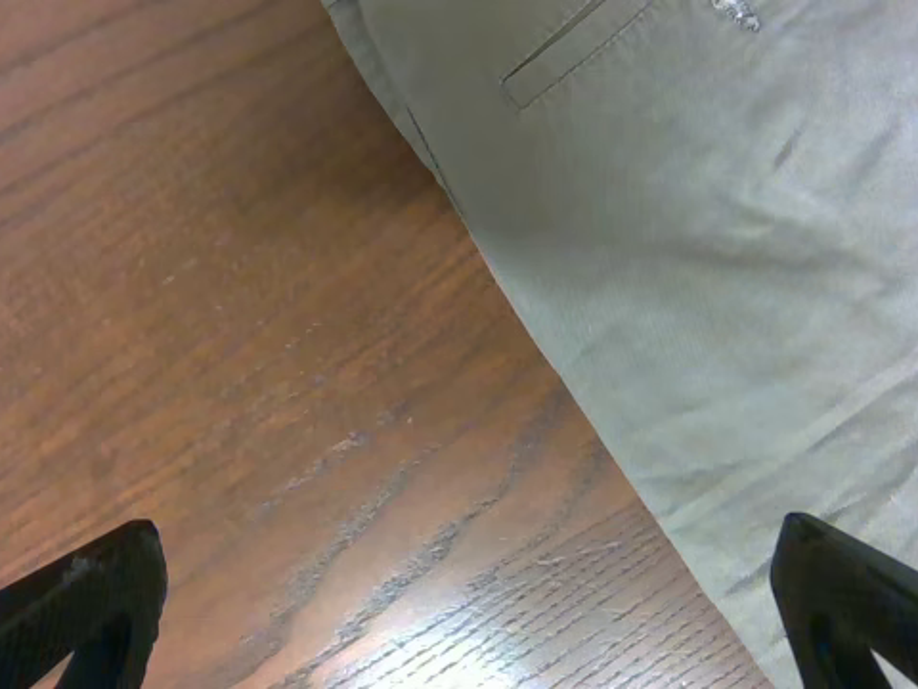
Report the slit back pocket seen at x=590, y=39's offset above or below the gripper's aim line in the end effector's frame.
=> For the arm to point straight at the slit back pocket seen at x=590, y=39, its up/down shift in the tool frame is 7.7 cm up.
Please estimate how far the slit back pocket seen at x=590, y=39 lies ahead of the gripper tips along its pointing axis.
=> Only counting the approach direction, the slit back pocket seen at x=590, y=39 is forward of the fingertip plane by 13.8 cm.
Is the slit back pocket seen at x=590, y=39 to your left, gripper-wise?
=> No
